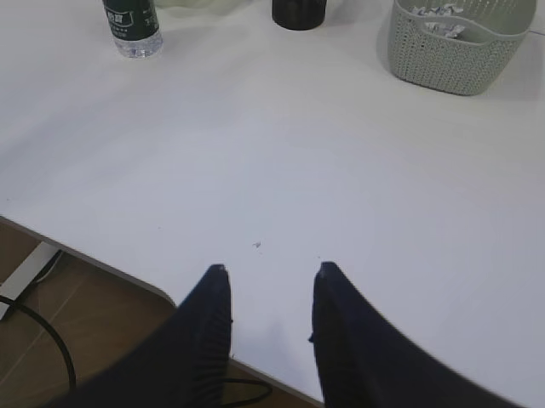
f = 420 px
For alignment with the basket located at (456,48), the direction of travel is right.
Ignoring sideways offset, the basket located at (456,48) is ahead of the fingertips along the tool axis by 14.9 inches.
